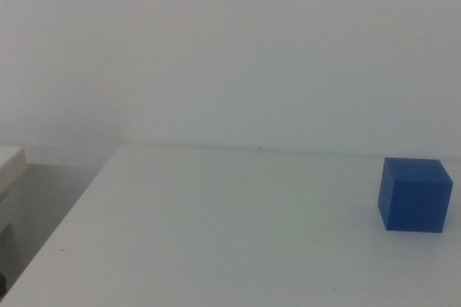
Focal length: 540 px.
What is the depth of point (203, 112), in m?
0.627
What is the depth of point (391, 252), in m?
0.460
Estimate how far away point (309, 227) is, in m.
0.495
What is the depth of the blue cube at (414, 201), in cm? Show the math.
Real size ≈ 6.6 cm
Edge pixels: (412, 231), (417, 159)
Size in pixels = √((417 − 412)² + (231 − 159)²) = 72 px
Distance from the camera = focal length × real size ÷ size in pixels = 540 × 6.6 ÷ 72 = 49.5 cm
